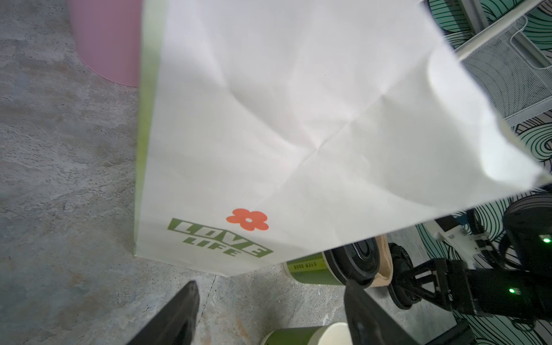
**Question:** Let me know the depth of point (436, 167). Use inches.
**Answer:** Estimated at 2.4 inches.

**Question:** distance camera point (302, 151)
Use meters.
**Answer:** That's 0.067 meters.

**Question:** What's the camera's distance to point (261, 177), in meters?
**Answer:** The depth is 0.081 meters.

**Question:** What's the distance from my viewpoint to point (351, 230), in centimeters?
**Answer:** Point (351, 230) sits about 10.0 centimeters away.

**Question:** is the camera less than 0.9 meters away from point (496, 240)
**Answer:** Yes

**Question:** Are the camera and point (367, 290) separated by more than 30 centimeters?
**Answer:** Yes

